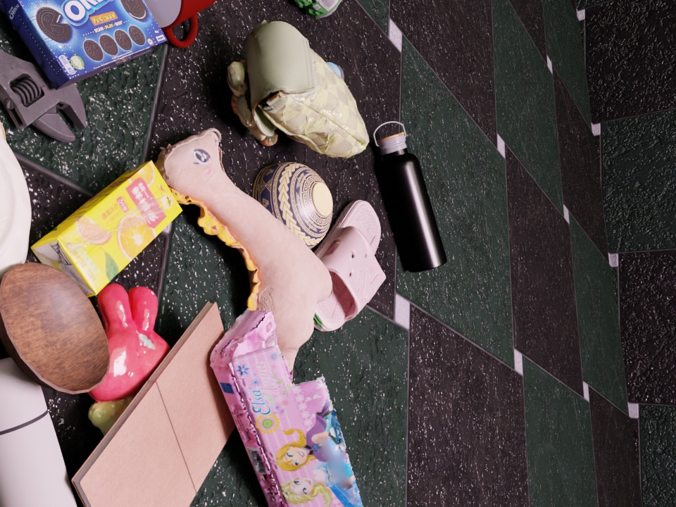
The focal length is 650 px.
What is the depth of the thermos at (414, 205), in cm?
99.3
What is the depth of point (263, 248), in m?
0.640
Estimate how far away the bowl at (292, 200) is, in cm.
76.8
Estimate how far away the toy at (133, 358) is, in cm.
54.3
